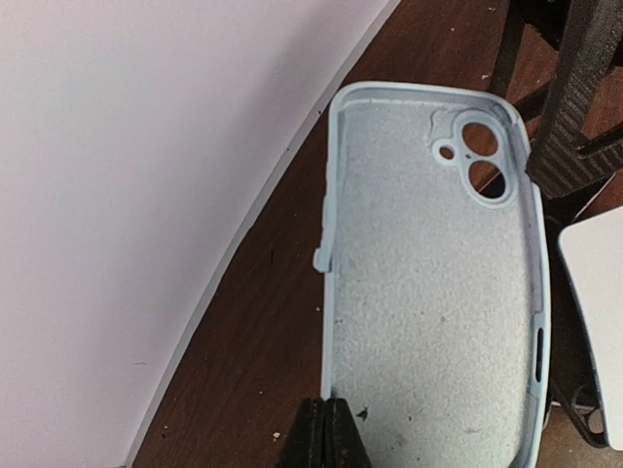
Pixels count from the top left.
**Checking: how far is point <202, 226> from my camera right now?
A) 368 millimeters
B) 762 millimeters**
A

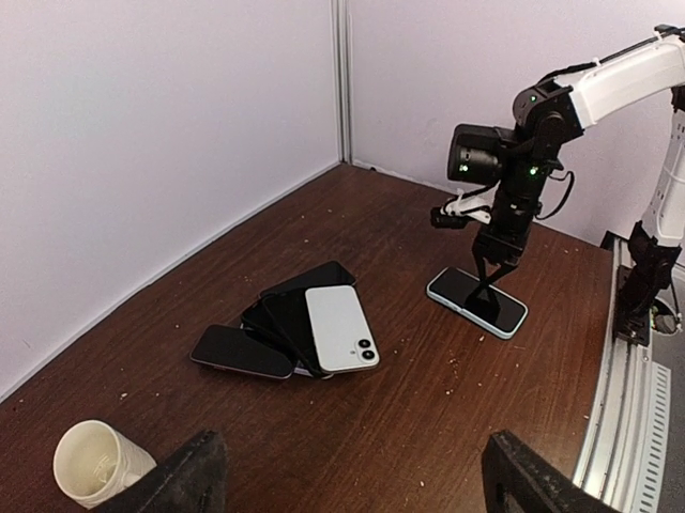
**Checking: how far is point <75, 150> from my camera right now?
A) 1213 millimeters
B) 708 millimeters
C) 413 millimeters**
C

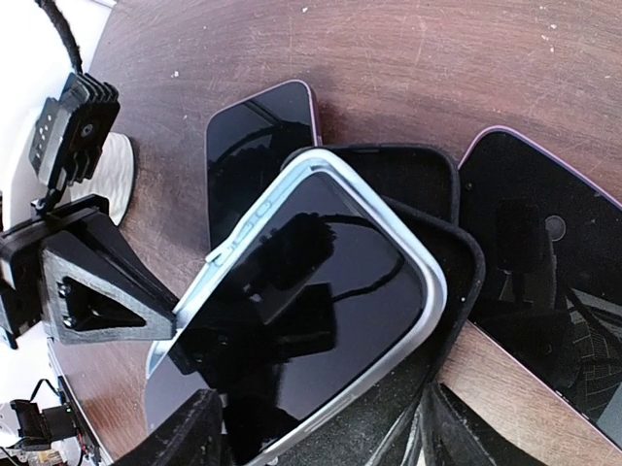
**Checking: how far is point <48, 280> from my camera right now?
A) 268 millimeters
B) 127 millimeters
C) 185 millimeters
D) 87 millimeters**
B

